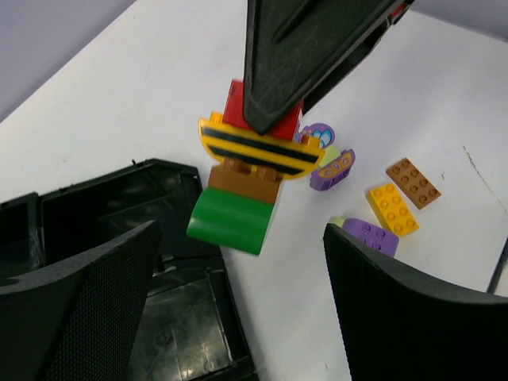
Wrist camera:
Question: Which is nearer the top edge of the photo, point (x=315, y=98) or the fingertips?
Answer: Point (x=315, y=98) is closer to the top edge than the fingertips.

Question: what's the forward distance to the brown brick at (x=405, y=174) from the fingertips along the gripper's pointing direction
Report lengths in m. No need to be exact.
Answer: 0.19 metres or so.

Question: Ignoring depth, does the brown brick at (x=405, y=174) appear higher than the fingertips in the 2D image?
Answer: Yes.

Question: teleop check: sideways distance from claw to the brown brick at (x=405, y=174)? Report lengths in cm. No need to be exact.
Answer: Looks like 20 centimetres right.

